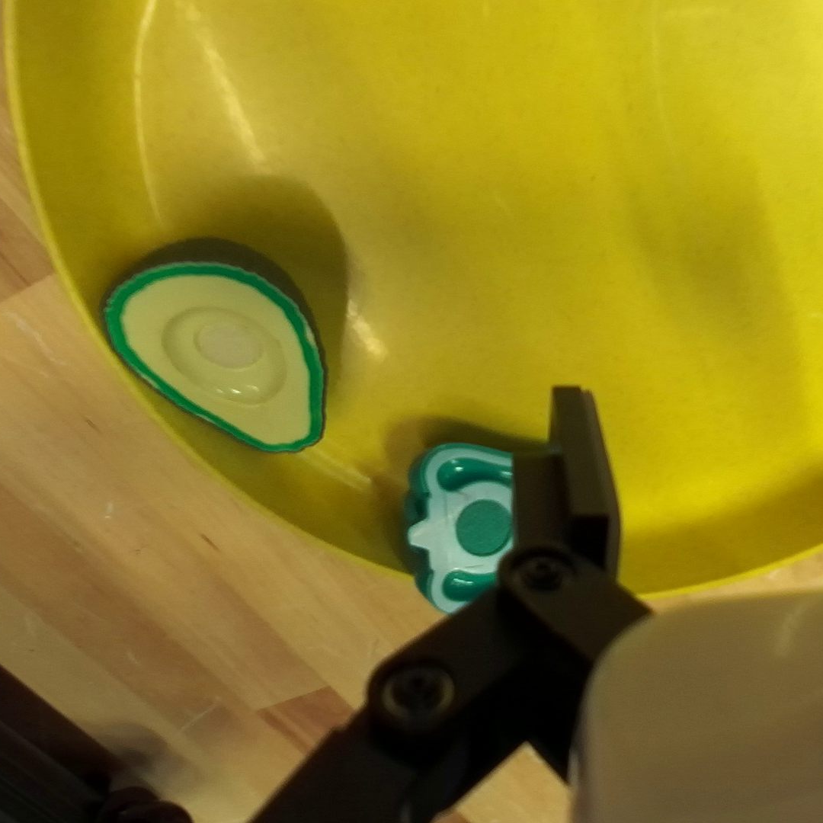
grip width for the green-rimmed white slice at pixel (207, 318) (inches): 2
